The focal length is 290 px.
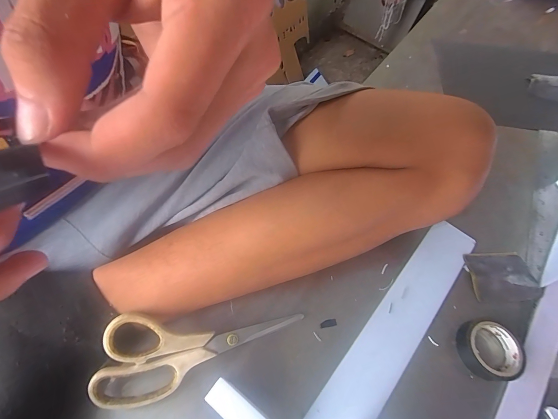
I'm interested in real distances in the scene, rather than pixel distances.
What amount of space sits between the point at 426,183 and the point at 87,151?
0.250m

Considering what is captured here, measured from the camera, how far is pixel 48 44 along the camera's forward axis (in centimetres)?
7.4

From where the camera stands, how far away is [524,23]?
2.213ft

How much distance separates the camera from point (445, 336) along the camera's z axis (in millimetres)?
300

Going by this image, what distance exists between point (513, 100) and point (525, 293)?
0.433m

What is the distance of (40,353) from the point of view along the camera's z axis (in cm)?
23.1

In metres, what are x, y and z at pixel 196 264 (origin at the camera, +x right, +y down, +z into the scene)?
(-0.074, 0.049, 0.263)

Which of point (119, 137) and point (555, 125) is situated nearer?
point (119, 137)

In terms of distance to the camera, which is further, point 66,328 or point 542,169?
point 542,169

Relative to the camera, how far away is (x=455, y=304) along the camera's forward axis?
31.6 centimetres

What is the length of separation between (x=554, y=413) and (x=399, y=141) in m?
0.285

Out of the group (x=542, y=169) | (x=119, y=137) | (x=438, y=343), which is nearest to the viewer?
(x=119, y=137)

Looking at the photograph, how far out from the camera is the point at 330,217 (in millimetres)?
259

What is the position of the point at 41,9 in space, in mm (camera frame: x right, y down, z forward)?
(-60, -51, 74)

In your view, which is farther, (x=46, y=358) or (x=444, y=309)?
(x=444, y=309)

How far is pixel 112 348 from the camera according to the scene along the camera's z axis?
24.5cm

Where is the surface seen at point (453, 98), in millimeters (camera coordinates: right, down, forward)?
(162, -103, 271)

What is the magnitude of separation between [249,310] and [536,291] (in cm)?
31.2

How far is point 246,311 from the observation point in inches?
11.85

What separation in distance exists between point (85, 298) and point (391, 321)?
0.958 feet

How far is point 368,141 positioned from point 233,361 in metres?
0.237

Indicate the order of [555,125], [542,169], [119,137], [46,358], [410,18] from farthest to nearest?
1. [410,18]
2. [555,125]
3. [542,169]
4. [46,358]
5. [119,137]

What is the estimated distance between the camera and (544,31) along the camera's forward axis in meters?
0.651
